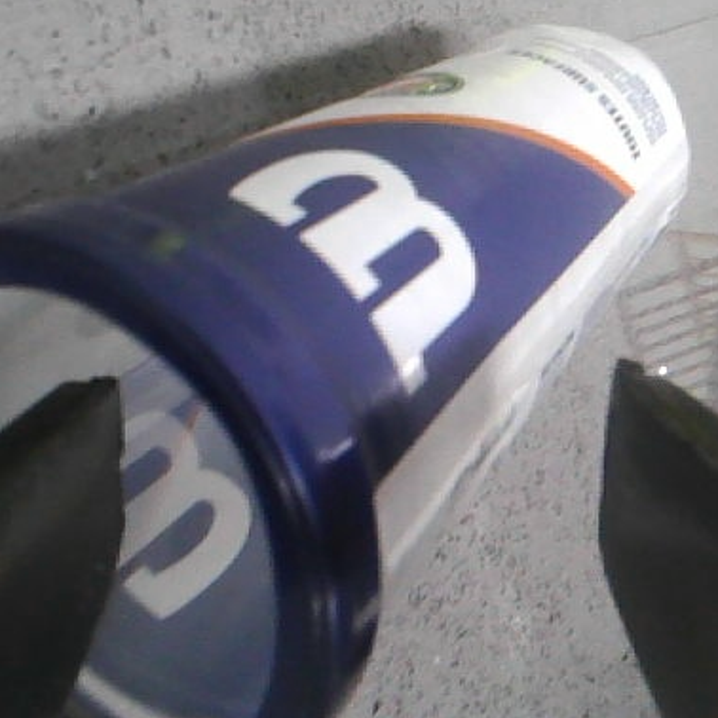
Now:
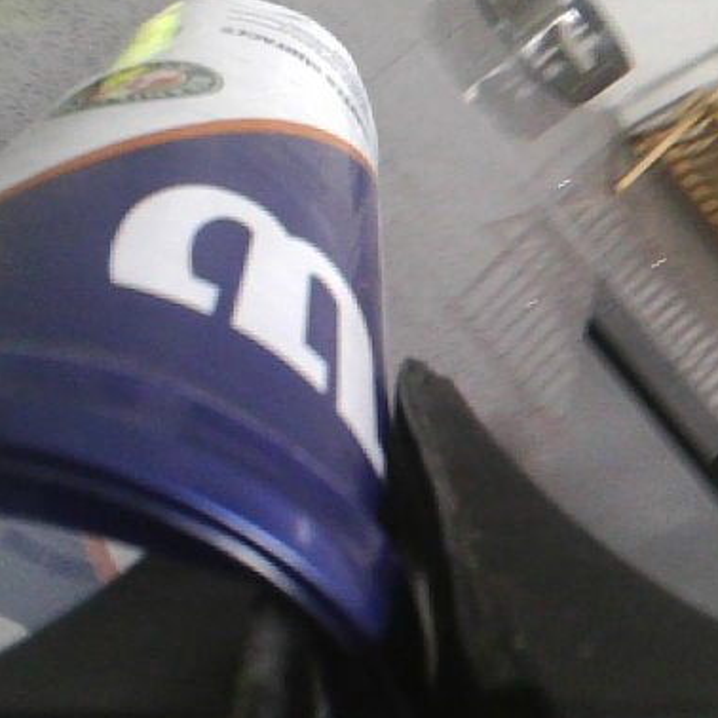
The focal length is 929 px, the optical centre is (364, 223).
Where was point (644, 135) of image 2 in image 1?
out of view
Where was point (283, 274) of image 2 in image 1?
moved
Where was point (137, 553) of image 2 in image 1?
on the gripper
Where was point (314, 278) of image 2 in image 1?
moved
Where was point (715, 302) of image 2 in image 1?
out of view
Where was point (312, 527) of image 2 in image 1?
moved
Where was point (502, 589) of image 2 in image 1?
on the gripper
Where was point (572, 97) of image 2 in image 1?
out of view
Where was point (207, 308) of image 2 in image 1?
moved
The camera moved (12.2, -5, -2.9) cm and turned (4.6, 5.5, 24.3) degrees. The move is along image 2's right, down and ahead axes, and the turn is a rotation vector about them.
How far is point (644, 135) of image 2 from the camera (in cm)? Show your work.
Same point in image 1: out of view, so can't triangulate
Depth ≈ 127.7 cm
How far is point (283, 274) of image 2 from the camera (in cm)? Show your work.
Same point in image 1: it moved, so can't triangulate
Depth ≈ 10.8 cm
